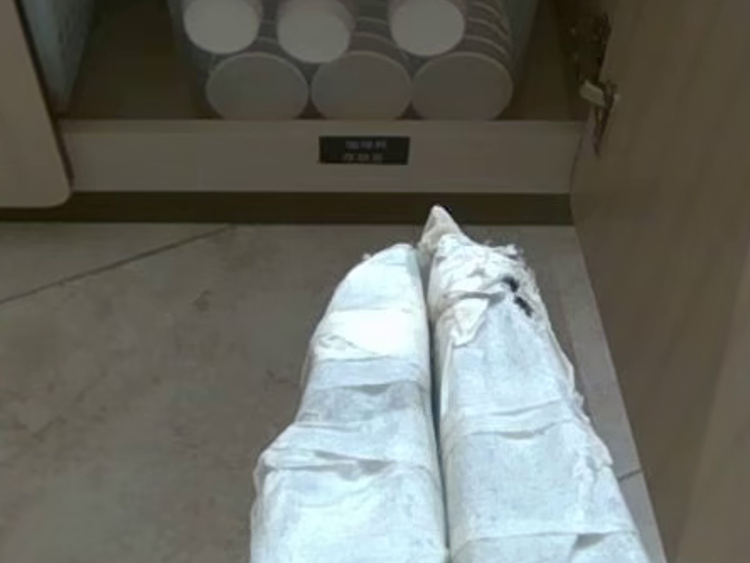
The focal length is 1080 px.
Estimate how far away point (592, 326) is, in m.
0.879
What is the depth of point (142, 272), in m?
0.922
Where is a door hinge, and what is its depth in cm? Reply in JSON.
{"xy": [590, 34], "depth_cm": 79.7}
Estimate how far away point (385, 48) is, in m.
0.830
